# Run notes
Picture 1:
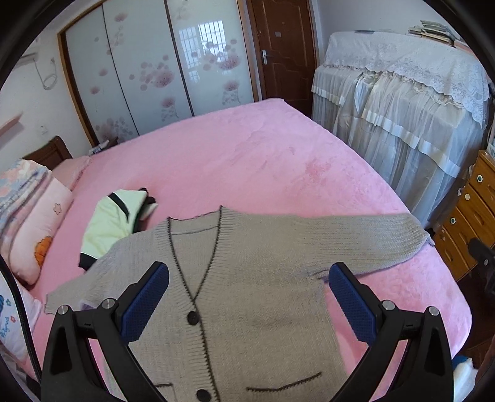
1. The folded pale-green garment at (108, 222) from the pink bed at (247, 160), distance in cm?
Looks like 55.1 centimetres.
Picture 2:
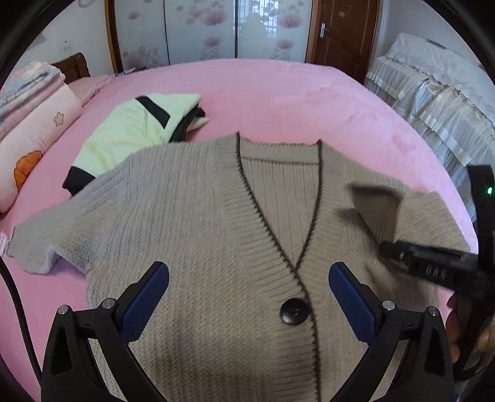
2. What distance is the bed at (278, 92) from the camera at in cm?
Somewhere near 52.8 centimetres.
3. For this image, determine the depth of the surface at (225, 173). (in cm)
It's roughly 27.9 centimetres from the lens.
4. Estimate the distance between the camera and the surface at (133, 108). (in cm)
34.8 centimetres, roughly.
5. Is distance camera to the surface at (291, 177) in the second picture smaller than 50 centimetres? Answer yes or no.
yes
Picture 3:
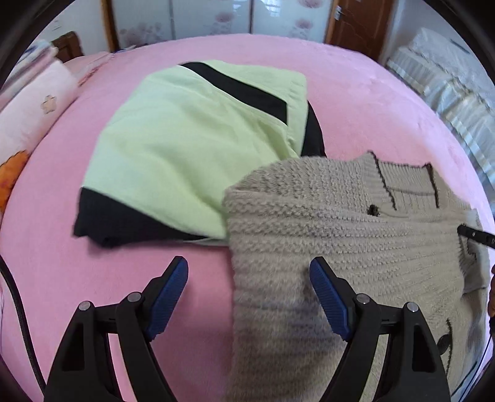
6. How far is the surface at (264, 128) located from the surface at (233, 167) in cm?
Looks like 6.4 centimetres.
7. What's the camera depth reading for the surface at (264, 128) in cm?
18.4 centimetres, roughly.
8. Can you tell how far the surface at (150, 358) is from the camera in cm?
Close to 3.9 centimetres.
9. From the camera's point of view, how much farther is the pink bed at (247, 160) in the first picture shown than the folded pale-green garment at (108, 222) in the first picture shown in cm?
Depth difference is 18.6 centimetres.
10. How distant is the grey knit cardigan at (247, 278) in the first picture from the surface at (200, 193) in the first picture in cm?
I'd say 34.4 centimetres.
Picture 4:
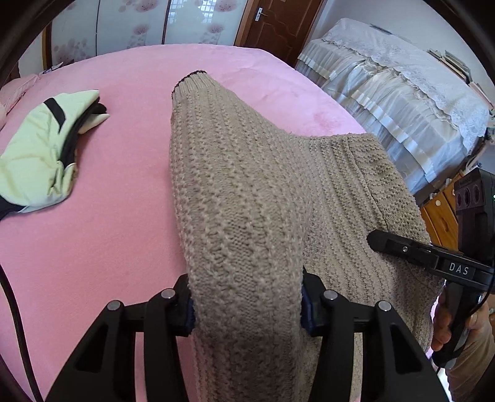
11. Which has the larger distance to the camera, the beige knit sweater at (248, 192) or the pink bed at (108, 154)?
The pink bed is the farther one.
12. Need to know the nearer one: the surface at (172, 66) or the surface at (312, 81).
Closer: the surface at (172, 66)
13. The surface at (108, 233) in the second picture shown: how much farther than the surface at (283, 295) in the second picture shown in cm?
3.5 centimetres more distance.
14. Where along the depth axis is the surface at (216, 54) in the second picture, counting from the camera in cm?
I'd estimate 138.4 centimetres.
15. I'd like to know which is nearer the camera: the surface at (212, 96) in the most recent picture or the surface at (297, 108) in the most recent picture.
I'd say the surface at (212, 96) in the most recent picture.
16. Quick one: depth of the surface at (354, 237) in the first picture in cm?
It's 38.6 centimetres away.
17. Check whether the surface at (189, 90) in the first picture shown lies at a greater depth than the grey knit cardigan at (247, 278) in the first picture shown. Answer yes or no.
yes
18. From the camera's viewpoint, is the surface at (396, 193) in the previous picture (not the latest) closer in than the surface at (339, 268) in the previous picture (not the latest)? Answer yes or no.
no
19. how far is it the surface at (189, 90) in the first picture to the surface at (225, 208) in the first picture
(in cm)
Around 178.5 centimetres, point to point.
